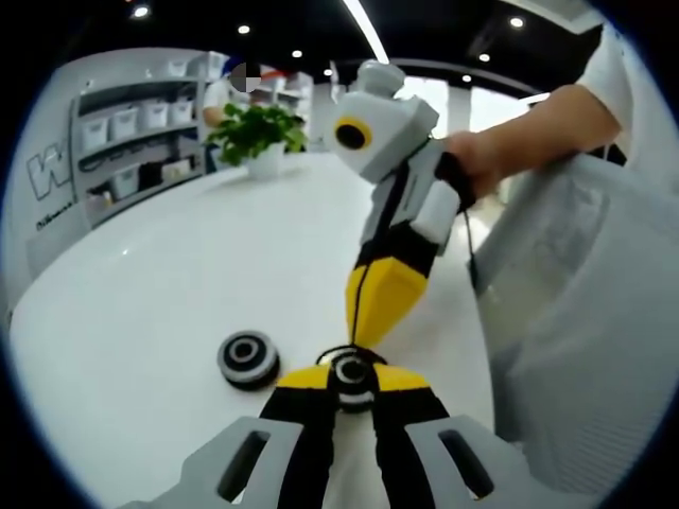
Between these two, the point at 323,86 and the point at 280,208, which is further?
the point at 323,86

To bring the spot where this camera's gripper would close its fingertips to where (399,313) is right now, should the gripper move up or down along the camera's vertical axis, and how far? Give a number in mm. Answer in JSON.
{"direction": "up", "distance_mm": 31}

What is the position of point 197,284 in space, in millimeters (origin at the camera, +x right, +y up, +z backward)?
(-171, -27, -218)

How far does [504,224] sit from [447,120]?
511.1 cm

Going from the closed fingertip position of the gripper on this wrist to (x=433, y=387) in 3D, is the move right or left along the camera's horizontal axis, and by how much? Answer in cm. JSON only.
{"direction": "right", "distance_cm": 5.5}

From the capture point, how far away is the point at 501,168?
159mm

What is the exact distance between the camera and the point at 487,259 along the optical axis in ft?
0.780

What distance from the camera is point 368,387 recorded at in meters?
0.110

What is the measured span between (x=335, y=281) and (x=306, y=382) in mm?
145

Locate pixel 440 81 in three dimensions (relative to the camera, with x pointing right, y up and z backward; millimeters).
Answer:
(2059, 3946, -3438)

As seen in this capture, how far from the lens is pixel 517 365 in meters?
0.136

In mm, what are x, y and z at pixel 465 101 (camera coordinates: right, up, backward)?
(2607, 3525, -3526)

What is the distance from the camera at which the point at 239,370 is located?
117 mm

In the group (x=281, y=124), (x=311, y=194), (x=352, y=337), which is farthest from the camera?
(x=281, y=124)

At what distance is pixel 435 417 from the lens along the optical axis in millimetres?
59

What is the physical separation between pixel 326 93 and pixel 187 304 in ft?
17.390

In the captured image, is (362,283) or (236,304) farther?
(236,304)

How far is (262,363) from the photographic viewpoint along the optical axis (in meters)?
0.124

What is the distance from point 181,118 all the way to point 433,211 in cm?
251.2

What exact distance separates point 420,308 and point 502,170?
0.153 meters

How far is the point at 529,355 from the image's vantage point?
0.129 m

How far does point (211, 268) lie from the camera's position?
24.6 centimetres

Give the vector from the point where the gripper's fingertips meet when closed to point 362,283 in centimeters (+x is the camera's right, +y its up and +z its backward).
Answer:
(0.5, 4.6, -1.2)

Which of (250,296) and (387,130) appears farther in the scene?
(250,296)

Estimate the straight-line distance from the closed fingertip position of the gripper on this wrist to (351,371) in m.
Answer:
0.007

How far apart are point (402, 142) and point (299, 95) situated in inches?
178.41

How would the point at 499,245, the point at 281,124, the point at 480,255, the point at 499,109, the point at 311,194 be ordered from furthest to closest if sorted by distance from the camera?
the point at 499,109, the point at 281,124, the point at 311,194, the point at 480,255, the point at 499,245
